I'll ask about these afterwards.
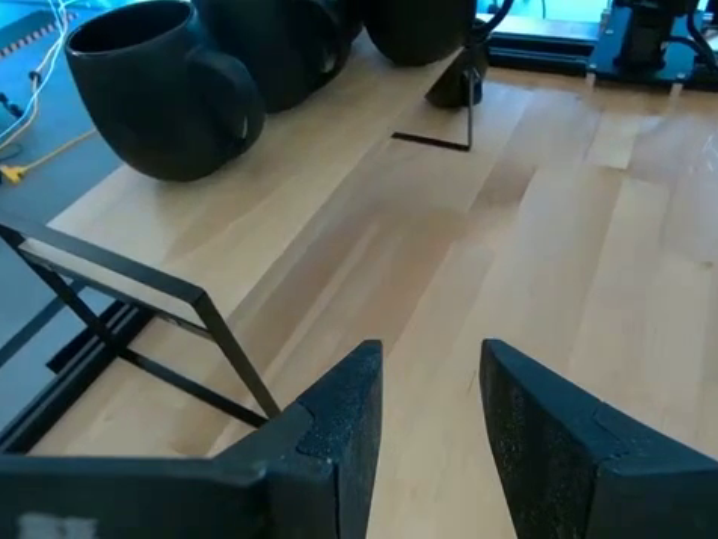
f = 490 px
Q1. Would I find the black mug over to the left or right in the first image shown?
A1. left

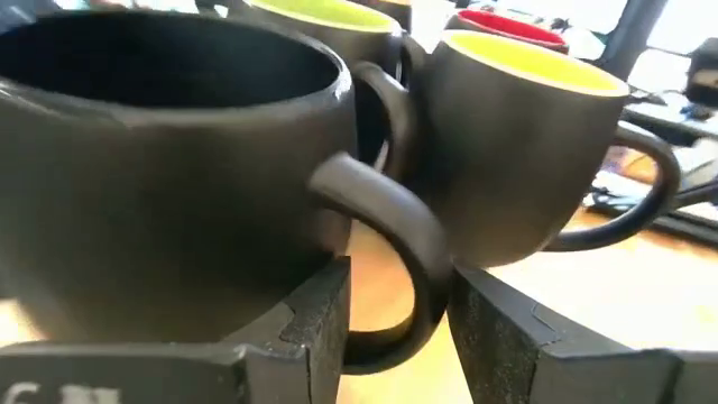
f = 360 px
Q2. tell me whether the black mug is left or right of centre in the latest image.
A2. right

